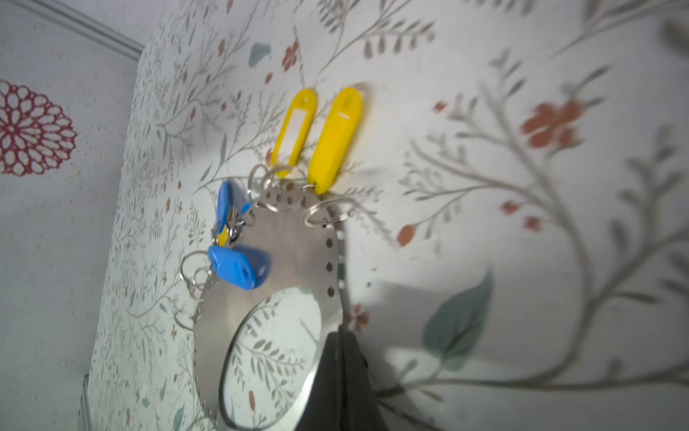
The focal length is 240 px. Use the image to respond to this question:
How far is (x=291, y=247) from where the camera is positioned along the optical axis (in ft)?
0.413

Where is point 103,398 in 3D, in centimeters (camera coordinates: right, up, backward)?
(-39.3, -29.1, -39.5)

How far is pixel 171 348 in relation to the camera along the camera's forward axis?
0.226 meters

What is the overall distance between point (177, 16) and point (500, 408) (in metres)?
0.530

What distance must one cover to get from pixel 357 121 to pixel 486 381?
0.097 m

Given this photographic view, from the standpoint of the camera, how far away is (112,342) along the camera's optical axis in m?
0.405

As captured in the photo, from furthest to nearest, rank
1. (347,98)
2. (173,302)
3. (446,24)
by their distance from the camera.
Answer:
(173,302), (347,98), (446,24)

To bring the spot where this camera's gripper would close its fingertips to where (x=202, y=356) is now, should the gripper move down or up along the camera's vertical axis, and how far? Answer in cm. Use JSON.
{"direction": "down", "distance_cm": 4.9}

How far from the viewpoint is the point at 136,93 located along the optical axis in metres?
0.529

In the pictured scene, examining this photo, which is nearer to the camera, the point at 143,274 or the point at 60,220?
the point at 143,274

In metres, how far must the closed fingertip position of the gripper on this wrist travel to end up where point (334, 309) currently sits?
0.014

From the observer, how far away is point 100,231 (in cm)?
56.9

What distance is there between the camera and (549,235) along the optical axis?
64 mm

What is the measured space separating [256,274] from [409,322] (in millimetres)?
93

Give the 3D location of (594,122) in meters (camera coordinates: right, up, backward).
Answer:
(0.063, 0.020, -0.060)

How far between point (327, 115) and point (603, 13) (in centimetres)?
9.7

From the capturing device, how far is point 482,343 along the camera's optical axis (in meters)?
0.070

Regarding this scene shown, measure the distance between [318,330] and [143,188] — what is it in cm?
41.7

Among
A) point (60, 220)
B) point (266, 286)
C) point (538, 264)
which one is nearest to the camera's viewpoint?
point (538, 264)

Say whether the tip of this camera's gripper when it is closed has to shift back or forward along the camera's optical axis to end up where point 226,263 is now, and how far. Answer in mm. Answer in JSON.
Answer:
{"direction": "forward", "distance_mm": 53}

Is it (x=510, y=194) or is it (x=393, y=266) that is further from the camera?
(x=393, y=266)

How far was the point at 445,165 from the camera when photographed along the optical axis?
0.083 m

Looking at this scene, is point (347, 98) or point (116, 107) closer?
point (347, 98)

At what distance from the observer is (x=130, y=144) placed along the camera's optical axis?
503 mm

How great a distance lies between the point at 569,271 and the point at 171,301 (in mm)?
298

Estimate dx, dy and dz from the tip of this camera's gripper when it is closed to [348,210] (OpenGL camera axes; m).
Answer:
(0.004, 0.050, -0.014)

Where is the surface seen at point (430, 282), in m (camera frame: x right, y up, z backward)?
(0.030, -0.023, -0.082)
